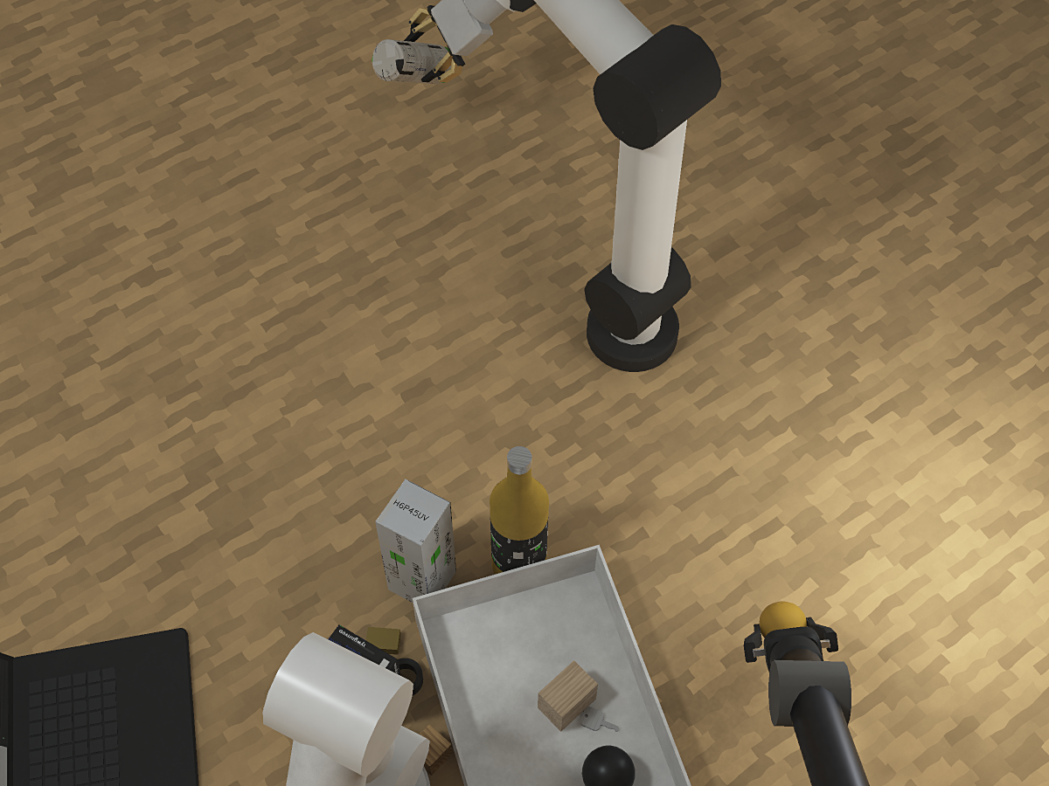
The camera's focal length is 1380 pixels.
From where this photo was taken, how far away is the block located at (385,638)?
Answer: roughly 1.84m
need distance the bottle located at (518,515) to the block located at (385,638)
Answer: roughly 0.27m
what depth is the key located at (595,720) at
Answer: roughly 1.79m
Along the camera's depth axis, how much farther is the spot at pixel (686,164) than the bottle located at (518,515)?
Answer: roughly 0.58m
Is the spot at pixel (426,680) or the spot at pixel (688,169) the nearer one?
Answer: the spot at pixel (426,680)
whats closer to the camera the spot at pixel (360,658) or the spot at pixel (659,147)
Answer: the spot at pixel (360,658)
